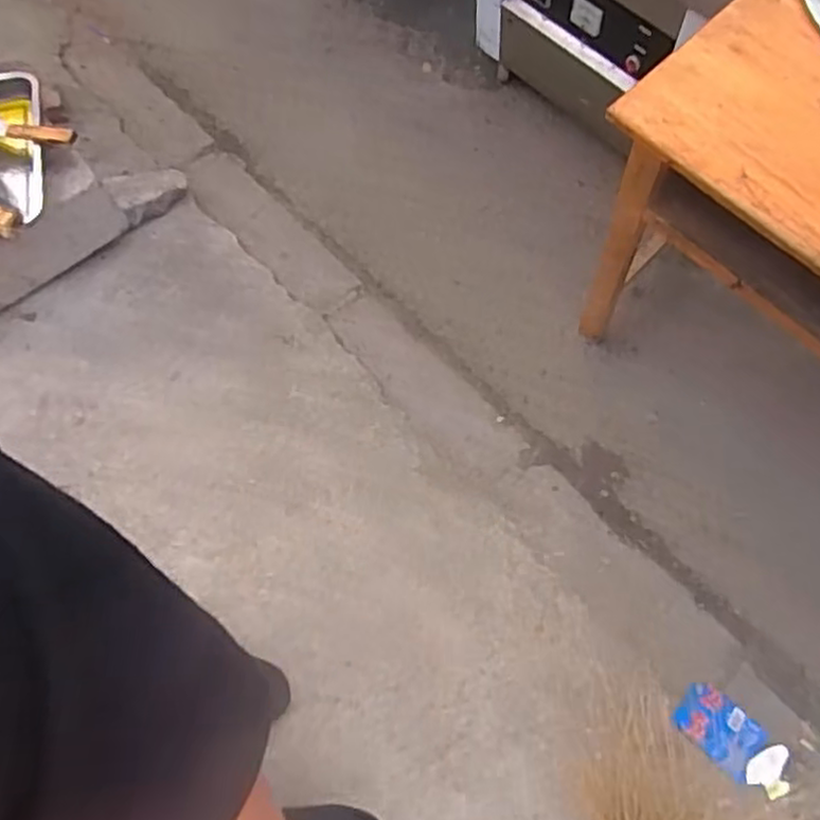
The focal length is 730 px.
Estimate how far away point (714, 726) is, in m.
1.160
